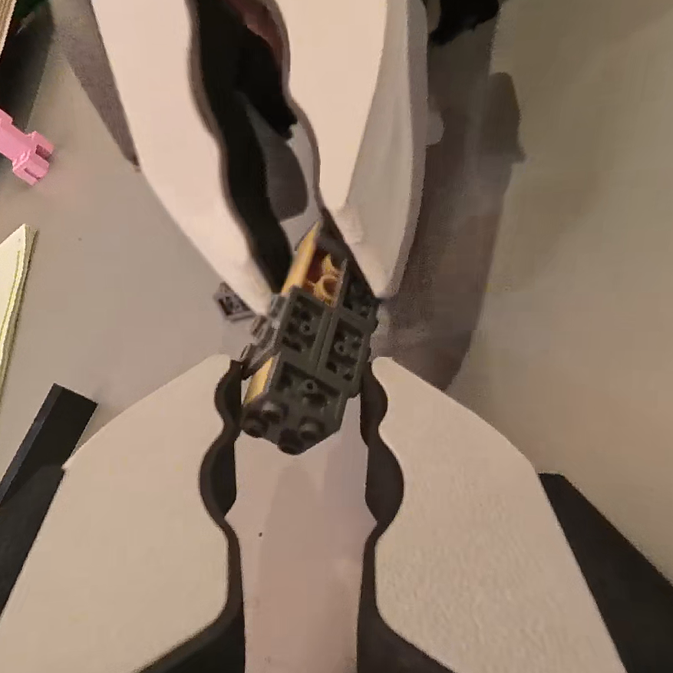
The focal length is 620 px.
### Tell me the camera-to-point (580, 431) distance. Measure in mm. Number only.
128

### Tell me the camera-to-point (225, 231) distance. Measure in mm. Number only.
139

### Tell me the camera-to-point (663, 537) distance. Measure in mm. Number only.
111

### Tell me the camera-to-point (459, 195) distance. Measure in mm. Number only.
178

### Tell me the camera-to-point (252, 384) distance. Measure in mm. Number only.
120

